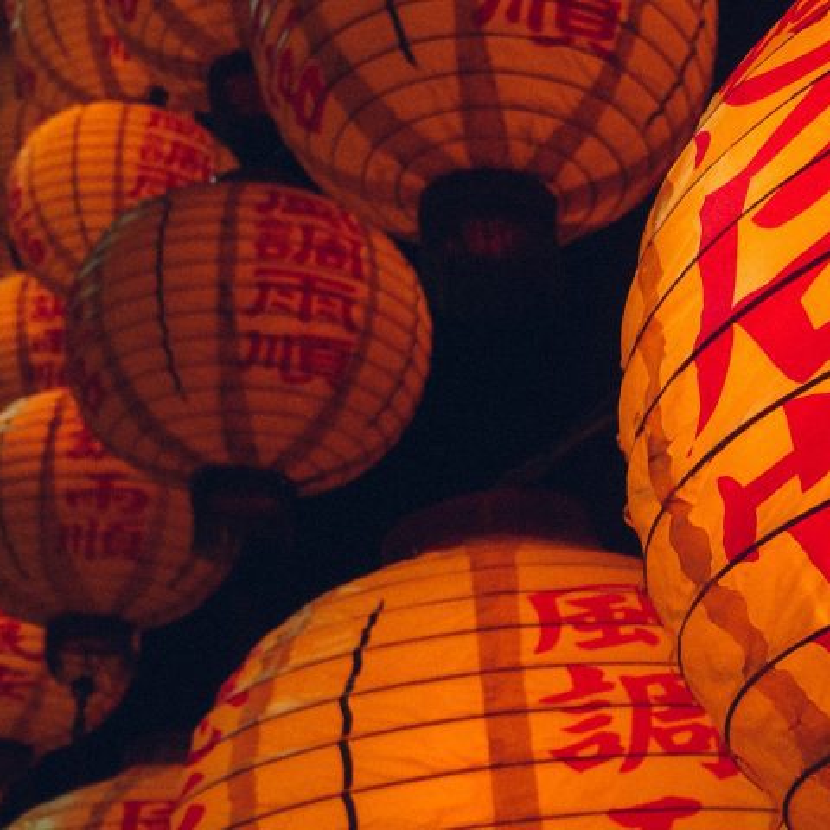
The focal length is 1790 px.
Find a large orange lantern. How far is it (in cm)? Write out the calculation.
Pixel: (246, 341)
Edges: (70, 324), (426, 358)
Apparent size = √((426 − 70)² + (358 − 324)²) = 358 px
Real size ≈ 35.0 cm
Distance = focal length × real size / apparent size = 1790 × 35.0 / 358 = 175.0 cm
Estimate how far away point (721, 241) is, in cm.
98.3
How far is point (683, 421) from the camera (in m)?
0.98
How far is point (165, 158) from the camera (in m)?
2.22
